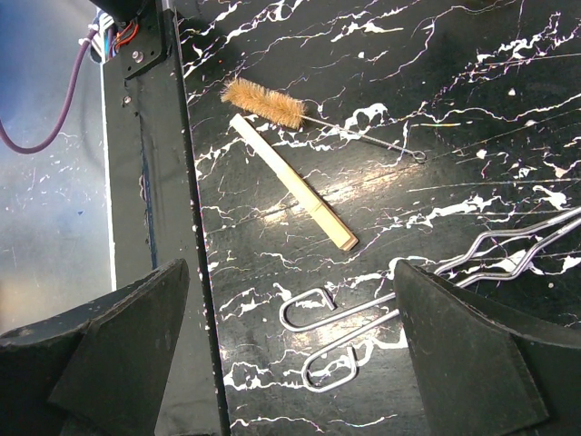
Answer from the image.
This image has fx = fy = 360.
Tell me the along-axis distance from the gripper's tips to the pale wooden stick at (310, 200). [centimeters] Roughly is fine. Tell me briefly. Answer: The gripper's remaining advance to be level with the pale wooden stick at (310, 200) is 12cm.
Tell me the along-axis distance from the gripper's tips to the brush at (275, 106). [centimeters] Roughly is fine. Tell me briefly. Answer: The gripper's remaining advance to be level with the brush at (275, 106) is 20cm.
